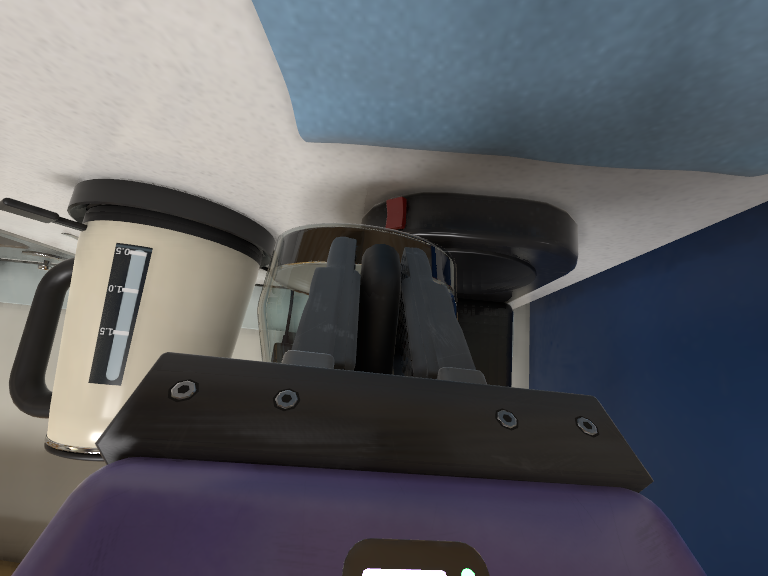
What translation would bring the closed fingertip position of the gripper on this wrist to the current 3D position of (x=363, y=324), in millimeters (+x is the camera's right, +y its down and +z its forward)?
(-3, 22, -37)

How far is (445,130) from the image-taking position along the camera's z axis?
0.524 feet

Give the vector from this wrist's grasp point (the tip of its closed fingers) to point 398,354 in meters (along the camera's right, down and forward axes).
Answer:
(0.009, 0.034, -0.033)

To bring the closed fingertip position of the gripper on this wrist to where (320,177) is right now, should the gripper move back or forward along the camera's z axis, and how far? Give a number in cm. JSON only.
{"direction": "forward", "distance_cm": 7.2}

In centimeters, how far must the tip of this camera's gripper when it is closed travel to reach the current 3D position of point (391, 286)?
3.6

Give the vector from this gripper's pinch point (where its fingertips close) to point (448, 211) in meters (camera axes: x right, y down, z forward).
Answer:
(0.048, -0.043, 0.065)

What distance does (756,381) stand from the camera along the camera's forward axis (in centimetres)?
22.0

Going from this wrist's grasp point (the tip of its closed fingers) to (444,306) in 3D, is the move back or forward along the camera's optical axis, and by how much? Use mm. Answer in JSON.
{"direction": "back", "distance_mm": 42}

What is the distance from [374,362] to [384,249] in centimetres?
4.4

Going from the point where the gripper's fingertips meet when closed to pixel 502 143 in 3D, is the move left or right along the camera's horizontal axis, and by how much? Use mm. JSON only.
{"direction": "right", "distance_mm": 66}

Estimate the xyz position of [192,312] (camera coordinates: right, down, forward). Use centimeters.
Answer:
(-16.6, 2.1, 27.8)

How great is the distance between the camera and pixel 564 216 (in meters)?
0.23

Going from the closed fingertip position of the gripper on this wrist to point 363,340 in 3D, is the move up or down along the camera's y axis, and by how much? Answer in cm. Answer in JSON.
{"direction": "down", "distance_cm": 2.8}

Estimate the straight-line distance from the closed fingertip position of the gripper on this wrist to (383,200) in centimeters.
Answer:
11.2

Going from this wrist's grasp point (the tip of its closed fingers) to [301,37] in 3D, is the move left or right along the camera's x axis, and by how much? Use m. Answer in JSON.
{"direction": "left", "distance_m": 0.028}

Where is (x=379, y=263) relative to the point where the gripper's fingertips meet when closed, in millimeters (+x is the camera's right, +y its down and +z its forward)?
(2, 0, -32)

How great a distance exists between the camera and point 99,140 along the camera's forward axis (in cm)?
21.0

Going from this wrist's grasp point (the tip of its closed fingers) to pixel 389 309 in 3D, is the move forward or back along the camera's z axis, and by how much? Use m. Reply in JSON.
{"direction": "back", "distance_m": 0.036}

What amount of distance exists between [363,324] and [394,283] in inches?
0.75
